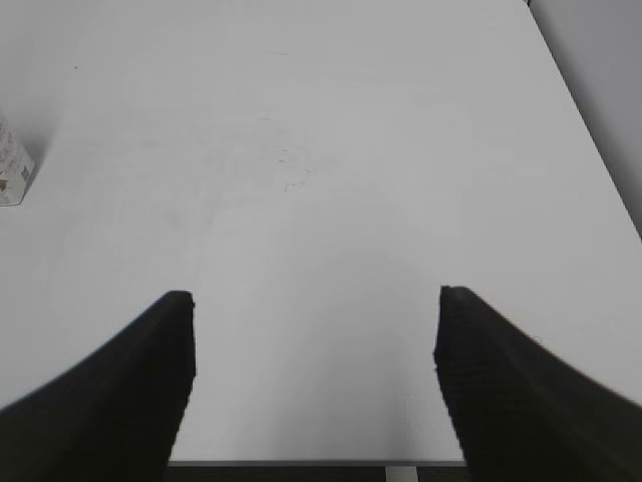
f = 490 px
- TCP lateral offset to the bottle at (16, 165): 25.5 cm left.
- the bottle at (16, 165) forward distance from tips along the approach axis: 31.9 cm.
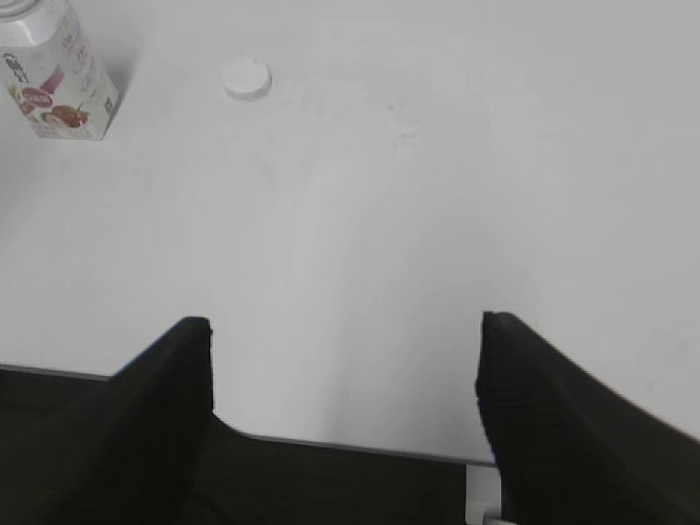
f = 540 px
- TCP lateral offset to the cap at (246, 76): 7.8 cm left.
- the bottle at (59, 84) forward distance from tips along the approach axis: 30.0 cm.
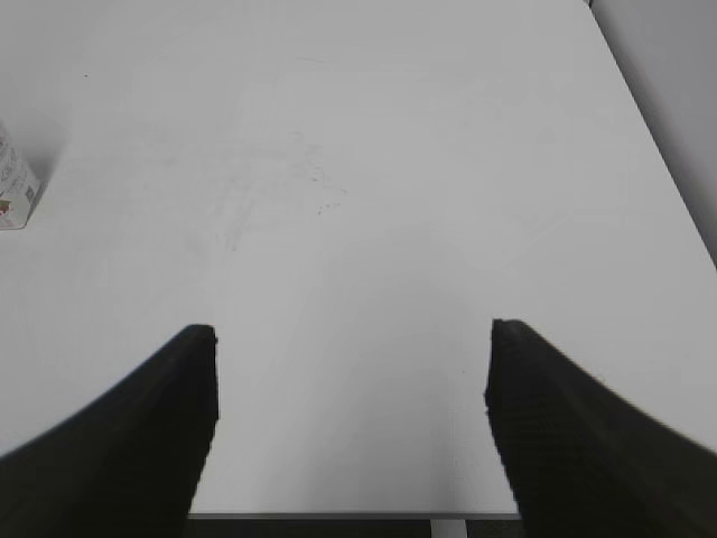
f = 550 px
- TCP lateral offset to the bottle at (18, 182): 25.4 cm left.
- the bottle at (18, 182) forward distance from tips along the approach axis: 31.8 cm.
